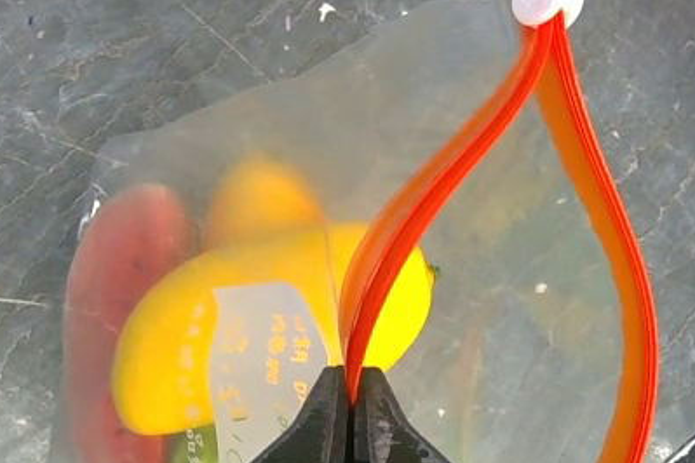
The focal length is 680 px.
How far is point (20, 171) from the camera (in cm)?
31.7
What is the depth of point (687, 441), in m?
0.452
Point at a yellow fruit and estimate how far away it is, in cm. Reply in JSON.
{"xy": [265, 197], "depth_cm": 35.4}
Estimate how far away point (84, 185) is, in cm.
32.7
